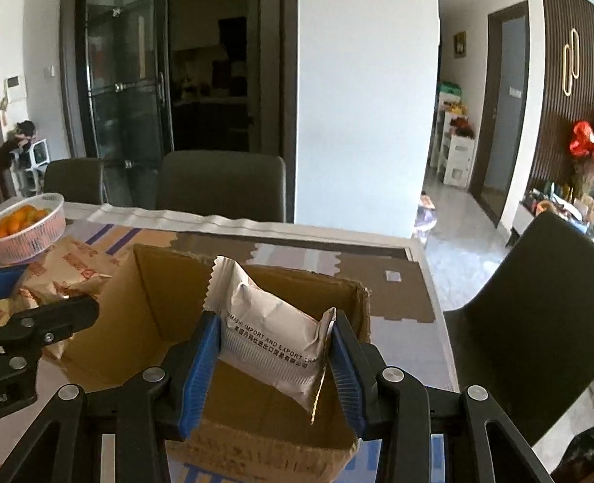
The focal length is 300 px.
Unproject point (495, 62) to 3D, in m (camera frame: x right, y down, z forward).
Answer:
(2.207, -1.896, 2.252)

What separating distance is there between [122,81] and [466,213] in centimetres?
301.7

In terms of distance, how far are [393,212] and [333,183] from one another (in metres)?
0.323

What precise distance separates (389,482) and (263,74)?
5.192 ft

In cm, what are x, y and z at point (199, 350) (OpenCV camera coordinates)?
(-3.0, 3.4, 8.5)

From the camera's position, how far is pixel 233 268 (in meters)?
0.121

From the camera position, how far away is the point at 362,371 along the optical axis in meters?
0.079

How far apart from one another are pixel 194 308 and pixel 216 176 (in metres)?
0.527

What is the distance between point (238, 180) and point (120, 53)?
1.408 metres

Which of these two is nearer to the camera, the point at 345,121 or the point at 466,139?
the point at 345,121

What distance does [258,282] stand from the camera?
257mm

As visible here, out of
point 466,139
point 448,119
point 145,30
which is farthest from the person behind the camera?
point 448,119

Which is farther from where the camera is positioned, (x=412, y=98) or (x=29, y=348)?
(x=412, y=98)

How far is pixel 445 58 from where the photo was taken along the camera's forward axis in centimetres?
346.9

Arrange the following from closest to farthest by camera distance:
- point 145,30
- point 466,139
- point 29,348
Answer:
point 29,348, point 145,30, point 466,139

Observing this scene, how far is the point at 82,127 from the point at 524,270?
2.364 m

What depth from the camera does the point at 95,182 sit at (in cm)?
74.0

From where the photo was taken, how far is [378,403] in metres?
0.068

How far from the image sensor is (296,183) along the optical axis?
4.555ft

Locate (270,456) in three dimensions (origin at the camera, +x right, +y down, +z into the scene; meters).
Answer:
(-0.012, 0.116, 0.131)

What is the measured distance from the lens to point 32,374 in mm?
67

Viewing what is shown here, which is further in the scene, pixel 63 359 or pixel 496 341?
pixel 496 341

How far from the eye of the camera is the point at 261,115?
4.863 ft
